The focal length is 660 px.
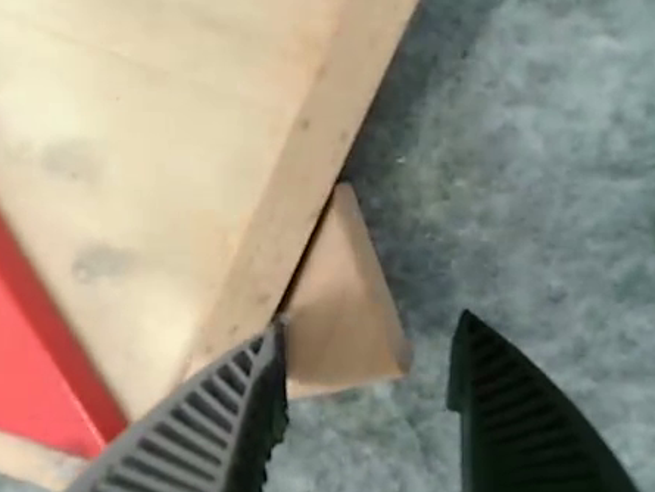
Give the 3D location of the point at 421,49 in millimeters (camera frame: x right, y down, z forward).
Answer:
(15, -32, 108)

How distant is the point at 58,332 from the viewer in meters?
0.122

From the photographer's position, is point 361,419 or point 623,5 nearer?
point 623,5

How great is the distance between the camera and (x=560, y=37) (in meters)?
0.106

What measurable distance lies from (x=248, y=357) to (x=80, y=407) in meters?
0.034

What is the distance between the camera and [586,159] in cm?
11.2

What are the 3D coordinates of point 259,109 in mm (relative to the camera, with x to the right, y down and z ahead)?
(-11, -22, 110)

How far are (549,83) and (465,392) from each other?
0.052m

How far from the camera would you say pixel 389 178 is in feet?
0.376

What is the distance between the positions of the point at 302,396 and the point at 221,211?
0.041 m

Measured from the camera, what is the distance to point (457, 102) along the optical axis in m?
0.110

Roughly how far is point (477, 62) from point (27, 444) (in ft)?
0.349

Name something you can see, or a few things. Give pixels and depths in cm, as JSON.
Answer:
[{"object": "wooden tray", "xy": [379, 34], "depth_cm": 10.0}, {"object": "tan triangle", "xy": [345, 308], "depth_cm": 11.3}]

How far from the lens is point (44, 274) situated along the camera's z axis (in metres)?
0.121

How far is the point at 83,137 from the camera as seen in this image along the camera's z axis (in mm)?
112

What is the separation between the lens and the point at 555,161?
4.43 inches

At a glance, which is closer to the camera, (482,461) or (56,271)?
(482,461)

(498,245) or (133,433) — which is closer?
(133,433)
